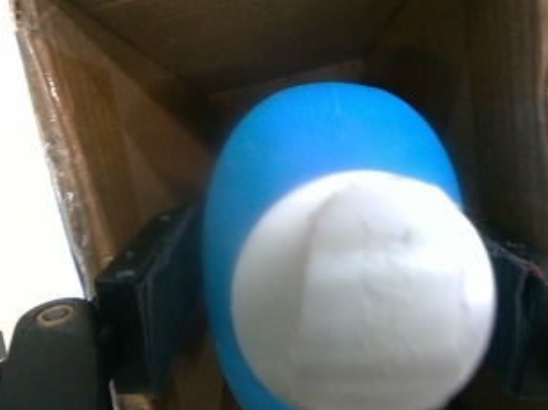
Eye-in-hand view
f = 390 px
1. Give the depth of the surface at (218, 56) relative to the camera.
5.8 inches
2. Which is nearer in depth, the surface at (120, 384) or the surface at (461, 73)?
the surface at (120, 384)
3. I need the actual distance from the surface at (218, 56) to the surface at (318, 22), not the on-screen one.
1.6 inches
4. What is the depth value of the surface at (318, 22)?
5.2 inches
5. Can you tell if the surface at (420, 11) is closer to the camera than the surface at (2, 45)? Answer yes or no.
yes
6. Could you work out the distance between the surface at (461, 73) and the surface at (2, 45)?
10.7 inches
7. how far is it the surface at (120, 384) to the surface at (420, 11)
5.2 inches
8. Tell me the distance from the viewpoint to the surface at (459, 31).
3.9 inches
